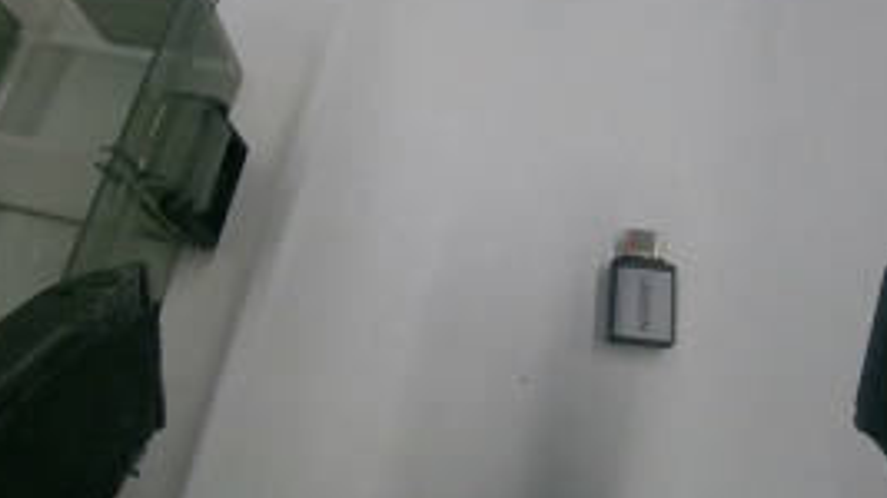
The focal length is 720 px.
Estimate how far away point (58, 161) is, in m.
0.14
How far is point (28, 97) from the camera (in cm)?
18.6
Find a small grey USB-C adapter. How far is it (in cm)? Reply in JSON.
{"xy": [642, 273], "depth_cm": 16.2}
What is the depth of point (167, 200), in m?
0.15
